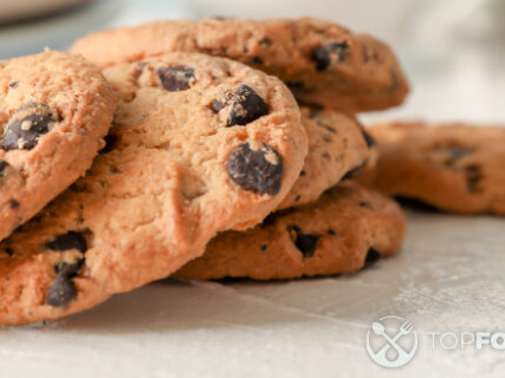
1. What's the depth of the chocolate chip at (x=27, y=126) in this frame? Measure in centimetres. Digits only.
26.9
